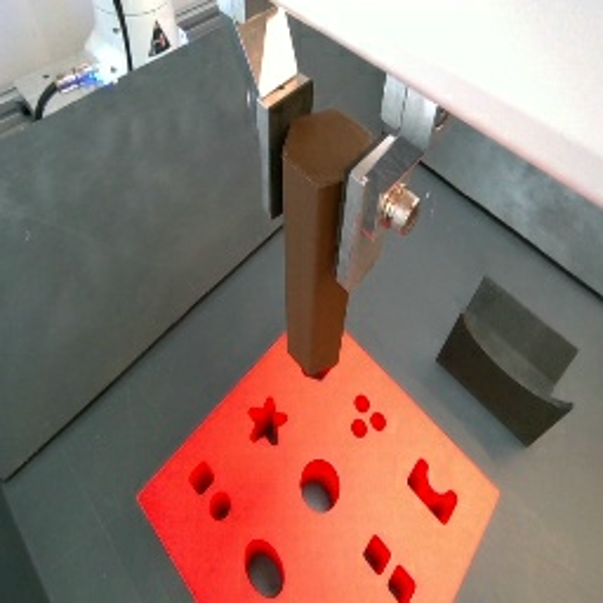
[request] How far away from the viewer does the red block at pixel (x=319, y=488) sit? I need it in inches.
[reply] I'd estimate 14.6 inches.
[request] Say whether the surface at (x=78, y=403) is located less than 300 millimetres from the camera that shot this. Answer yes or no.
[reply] No.
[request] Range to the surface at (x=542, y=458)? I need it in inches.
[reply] About 15.7 inches from the camera.
